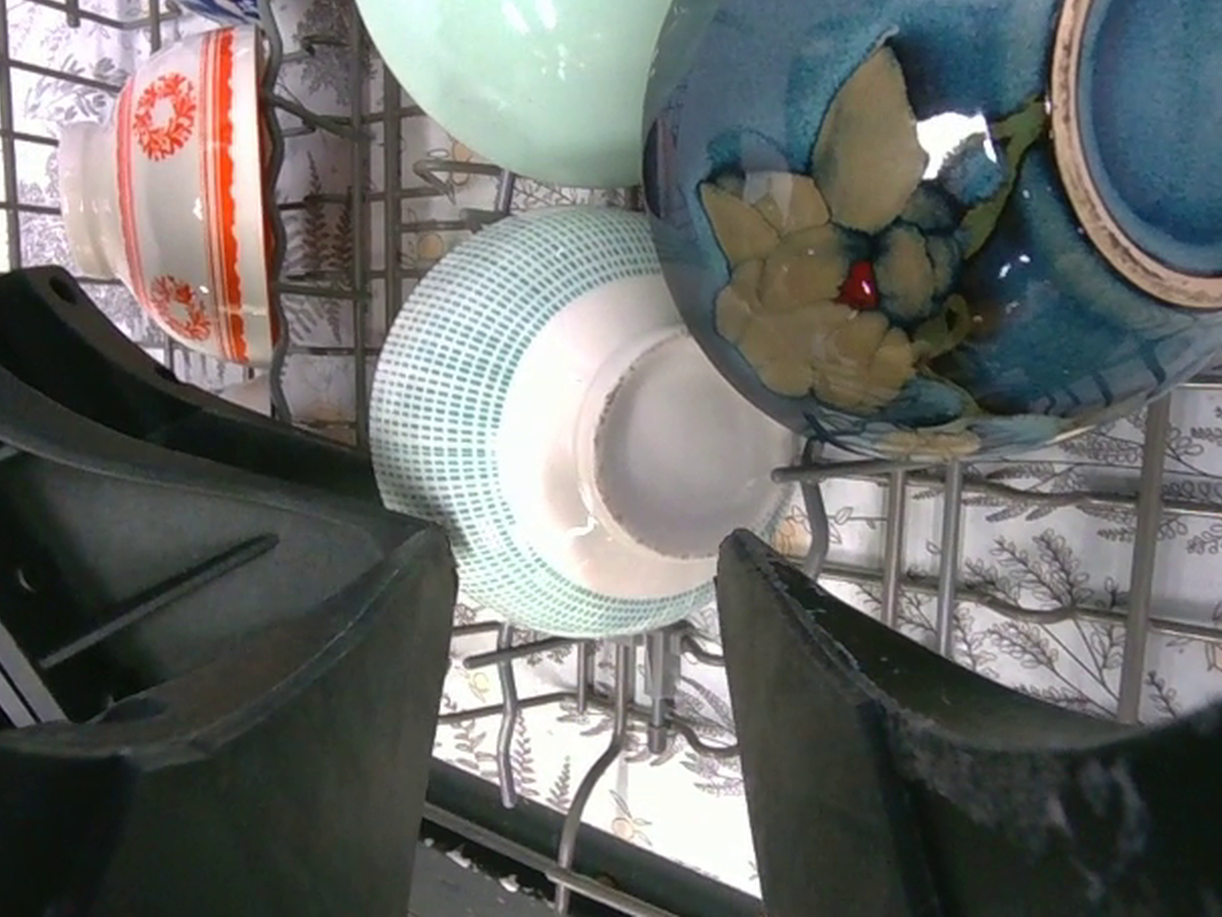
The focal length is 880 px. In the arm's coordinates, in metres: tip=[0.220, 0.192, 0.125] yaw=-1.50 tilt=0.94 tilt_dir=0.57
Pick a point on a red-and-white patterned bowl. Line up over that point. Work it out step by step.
Red-and-white patterned bowl: at (160, 170)
Going straight down, the gripper lands at: (709, 510)
Offset right in the picture ≈ -0.159 m
Offset up in the picture ≈ 0.087 m
Picture right, in the arm's axes = (cos(yaw), sin(yaw)) = (cos(-1.50), sin(-1.50)) = (0.071, -0.997)
Picture up, in the arm's axes = (-sin(yaw), cos(yaw)) = (0.997, 0.071)
Move = offset right × picture right + offset up × picture up = -0.159 × (0.071, -0.997) + 0.087 × (0.997, 0.071) = (0.075, 0.165) m
Goal = tip + move = (0.220, 0.192) + (0.075, 0.165) = (0.295, 0.357) m
Length of the move = √(0.075² + 0.165²) = 0.181 m
Lined up to begin with (within 0.02 m)? 0.181 ≥ 0.02, so no
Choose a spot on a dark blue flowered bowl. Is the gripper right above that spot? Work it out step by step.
Dark blue flowered bowl: at (1010, 150)
Going straight down, the gripper lands at: (709, 510)
Offset right in the picture ≈ 0.063 m
Offset up in the picture ≈ 0.060 m
Picture right, in the arm's axes = (cos(yaw), sin(yaw)) = (cos(-1.50), sin(-1.50)) = (0.071, -0.997)
Picture up, in the arm's axes = (-sin(yaw), cos(yaw)) = (0.997, 0.071)
Move = offset right × picture right + offset up × picture up = 0.063 × (0.071, -0.997) + 0.060 × (0.997, 0.071) = (0.064, -0.059) m
Goal = tip + move = (0.220, 0.192) + (0.064, -0.059) = (0.284, 0.133) m
Length of the move = √(0.064² + (-0.059)²) = 0.087 m
Lined up (within 0.02 m)? 0.087 ≥ 0.02, so no
